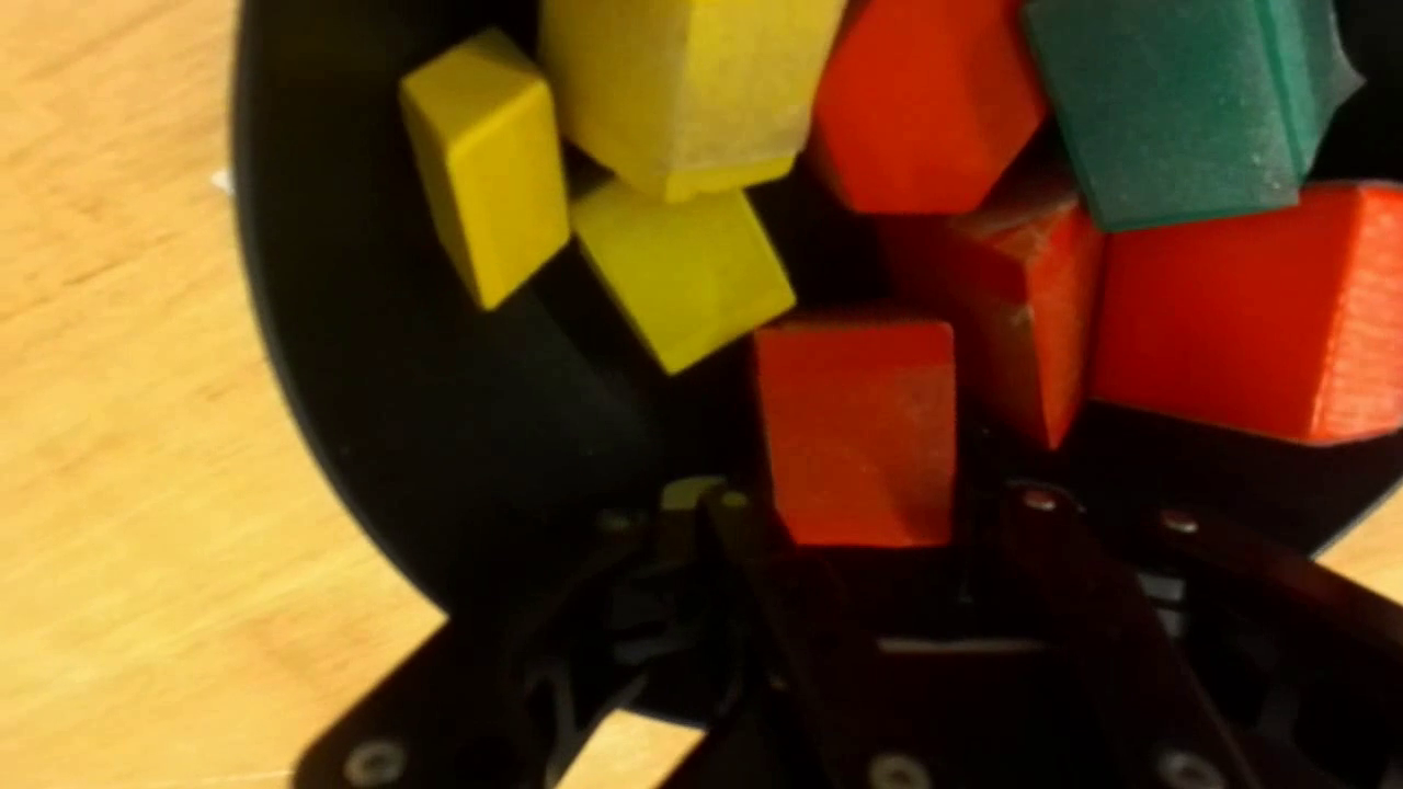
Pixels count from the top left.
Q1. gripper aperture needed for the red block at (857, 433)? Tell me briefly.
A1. Somewhere near 3.2 centimetres.

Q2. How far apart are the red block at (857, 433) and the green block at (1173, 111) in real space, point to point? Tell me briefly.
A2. Around 6.4 centimetres.

